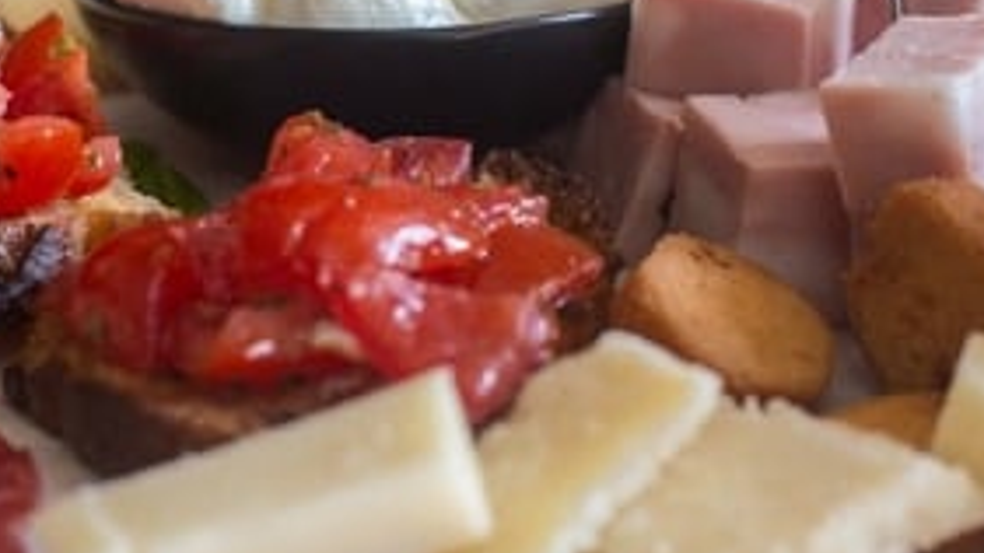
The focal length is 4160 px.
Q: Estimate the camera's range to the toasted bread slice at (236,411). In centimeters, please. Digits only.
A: 58.5
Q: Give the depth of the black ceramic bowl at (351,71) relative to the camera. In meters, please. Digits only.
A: 0.654
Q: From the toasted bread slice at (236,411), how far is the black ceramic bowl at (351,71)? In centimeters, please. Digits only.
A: 8.6
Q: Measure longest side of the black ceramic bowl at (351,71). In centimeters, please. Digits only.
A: 8.0
